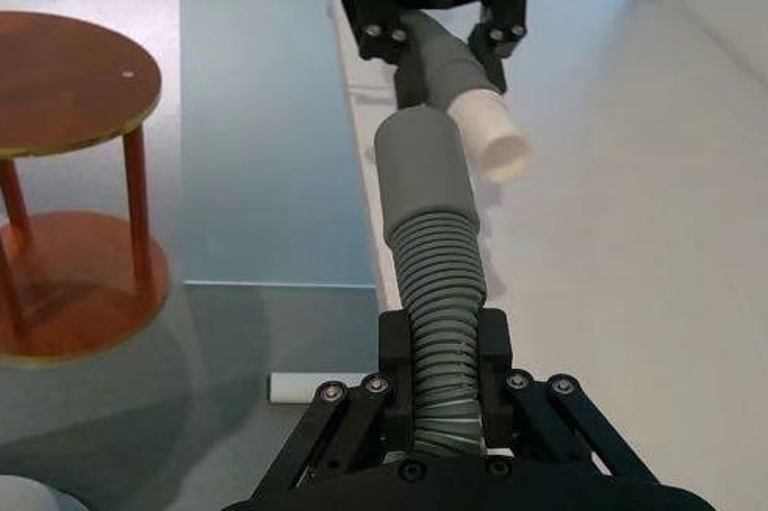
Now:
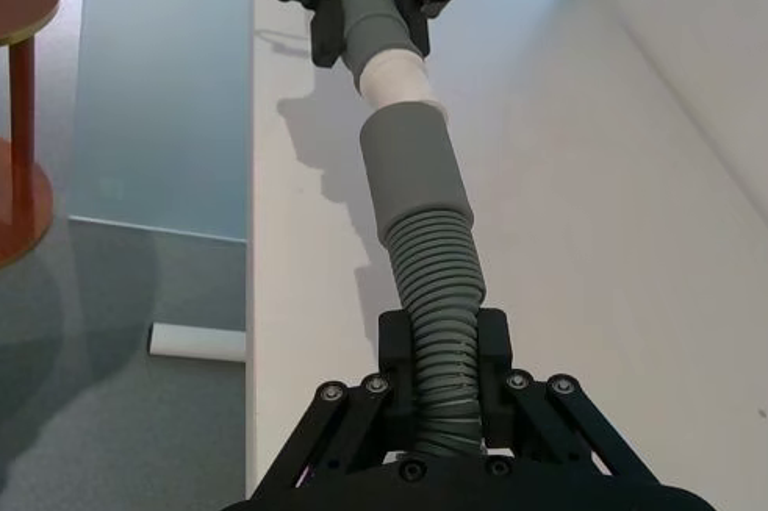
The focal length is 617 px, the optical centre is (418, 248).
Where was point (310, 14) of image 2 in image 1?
[392, 68]
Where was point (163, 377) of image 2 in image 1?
[285, 424]
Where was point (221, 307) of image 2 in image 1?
[329, 351]
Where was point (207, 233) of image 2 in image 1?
[309, 282]
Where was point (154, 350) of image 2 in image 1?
[274, 399]
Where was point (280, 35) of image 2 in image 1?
[372, 88]
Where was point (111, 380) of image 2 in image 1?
[239, 431]
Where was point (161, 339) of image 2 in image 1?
[280, 388]
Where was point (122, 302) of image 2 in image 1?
[240, 356]
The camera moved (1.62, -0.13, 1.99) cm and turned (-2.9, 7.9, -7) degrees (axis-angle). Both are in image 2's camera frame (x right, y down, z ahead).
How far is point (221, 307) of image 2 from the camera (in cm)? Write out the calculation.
In image 1: (329, 351)
Lens distortion: small
Without the rotation = (329, 351) rotated by (2.9, -7.9, 7) degrees = (230, 305)
Parallax in x = 230 - 221 = 9 px, too small to triangulate
Depth: about 119.8 cm
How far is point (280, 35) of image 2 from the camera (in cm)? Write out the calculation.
In image 1: (372, 88)
Lens distortion: small
Without the rotation = (372, 88) rotated by (2.9, -7.9, 7) degrees = (307, 41)
Parallax in x = 307 - 280 = 27 px
Pixels from centre = 307 - 418 = -111 px
Depth = (focal length * move right - pixels from centre * move ahead) / parallax = (617 * 1.62 - (-111) * 1.99) / 27 = (999.54 - (-220.89)) / 27 = 1220.43 / 27 = 45.2 cm
